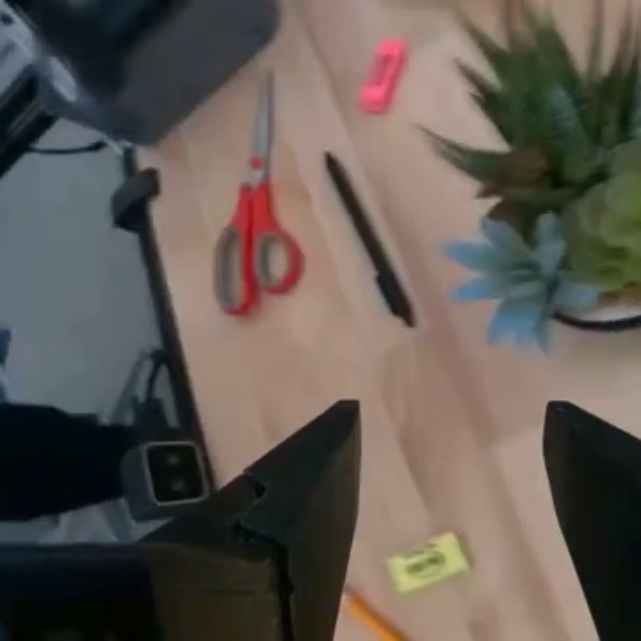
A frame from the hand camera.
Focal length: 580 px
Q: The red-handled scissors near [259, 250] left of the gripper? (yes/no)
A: yes
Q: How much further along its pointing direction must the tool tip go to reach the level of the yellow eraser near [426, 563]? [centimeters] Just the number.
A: 15.6
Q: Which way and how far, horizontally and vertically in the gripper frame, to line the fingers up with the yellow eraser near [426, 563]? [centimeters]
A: right by 0.1, down by 18.0
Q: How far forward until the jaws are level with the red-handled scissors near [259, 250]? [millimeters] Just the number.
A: 315
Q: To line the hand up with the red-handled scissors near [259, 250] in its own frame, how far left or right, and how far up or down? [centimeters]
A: left by 11.7, down by 4.1
